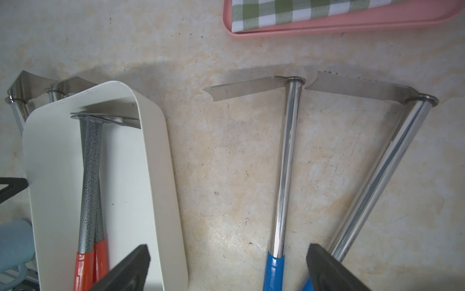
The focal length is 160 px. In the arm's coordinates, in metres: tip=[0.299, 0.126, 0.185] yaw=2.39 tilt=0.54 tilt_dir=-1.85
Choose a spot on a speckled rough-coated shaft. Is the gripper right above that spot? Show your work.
Speckled rough-coated shaft: at (91, 184)
Spot straight below the gripper: (259, 187)
Gap right in the image ≈ -0.301 m
Gap up in the image ≈ -0.003 m
Image right, in the arm's axes = (cos(yaw), sin(yaw)) = (cos(2.39), sin(2.39)) = (-0.731, 0.683)
Image up, in the arm's axes = (-sin(yaw), cos(yaw)) = (-0.683, -0.731)
Move = gap right · image right + gap up · image up = -0.301 · (-0.731, 0.683) + (-0.003) · (-0.683, -0.731) = (0.222, -0.203) m
New position = tip + move = (0.299, 0.126) + (0.222, -0.203) = (0.521, -0.077) m
Length of the move = √(0.222² + (-0.203)²) = 0.301 m
Lined up (within 0.02 m)? 0.301 ≥ 0.02, so no
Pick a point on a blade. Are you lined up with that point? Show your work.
Blade: at (331, 83)
Spot straight below the gripper: (259, 187)
Gap right in the image ≈ 0.102 m
Gap up in the image ≈ 0.144 m
Image right, in the arm's axes = (cos(yaw), sin(yaw)) = (cos(2.39), sin(2.39)) = (-0.731, 0.683)
Image up, in the arm's axes = (-sin(yaw), cos(yaw)) = (-0.683, -0.731)
Move = gap right · image right + gap up · image up = 0.102 · (-0.731, 0.683) + 0.144 · (-0.683, -0.731) = (-0.173, -0.036) m
New position = tip + move = (0.299, 0.126) + (-0.173, -0.036) = (0.126, 0.090) m
Length of the move = √((-0.173)² + (-0.036)²) = 0.177 m
Lined up (within 0.02 m)? 0.177 ≥ 0.02, so no
